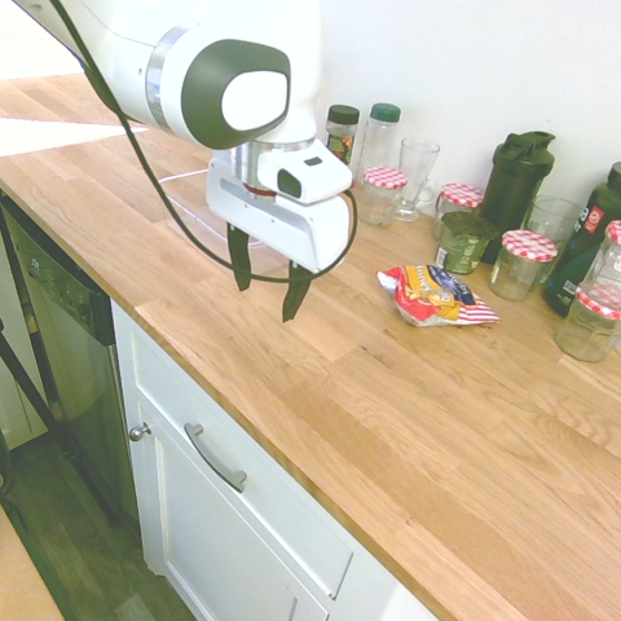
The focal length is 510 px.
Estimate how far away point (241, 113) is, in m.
0.411
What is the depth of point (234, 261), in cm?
65.1
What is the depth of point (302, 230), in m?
0.524
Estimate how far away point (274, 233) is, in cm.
55.8
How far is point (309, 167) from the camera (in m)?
0.494
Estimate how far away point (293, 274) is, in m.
0.573
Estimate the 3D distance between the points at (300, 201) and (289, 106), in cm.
8.6
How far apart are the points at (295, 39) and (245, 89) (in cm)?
7.9
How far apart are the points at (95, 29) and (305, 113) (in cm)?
19.4
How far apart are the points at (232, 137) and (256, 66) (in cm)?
5.7
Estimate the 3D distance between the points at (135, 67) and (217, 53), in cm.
8.2
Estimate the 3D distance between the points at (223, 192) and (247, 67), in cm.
21.7
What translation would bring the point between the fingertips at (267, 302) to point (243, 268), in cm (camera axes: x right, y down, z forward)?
-3.0, -4.3, 0.0
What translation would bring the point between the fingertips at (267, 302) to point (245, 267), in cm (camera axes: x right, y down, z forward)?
-2.8, -4.5, 0.1
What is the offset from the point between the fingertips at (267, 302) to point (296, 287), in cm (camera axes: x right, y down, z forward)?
3.6, -1.5, -6.9
